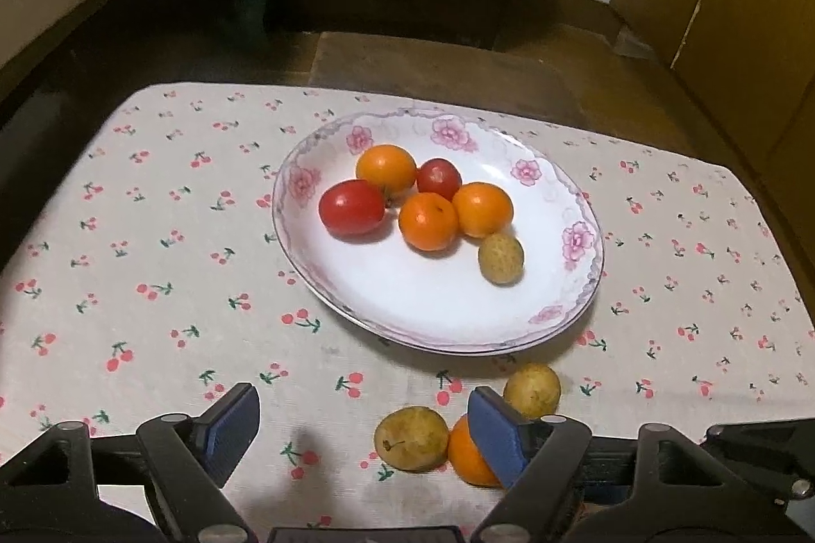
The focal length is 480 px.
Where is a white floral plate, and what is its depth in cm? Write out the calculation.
Position in the image: (529, 315)
Edges: (273, 184), (600, 278)
Size in pixels = √((600 - 273)² + (278 - 184)²) = 340 px
Actual size ≈ 18.1 cm
Distance from the camera = focal length × actual size / size in pixels = 480 × 18.1 / 340 = 25.6 cm
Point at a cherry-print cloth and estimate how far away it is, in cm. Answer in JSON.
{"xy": [144, 270], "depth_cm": 24.6}
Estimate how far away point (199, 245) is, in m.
0.262
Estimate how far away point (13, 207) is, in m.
0.255
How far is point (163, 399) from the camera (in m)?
0.204
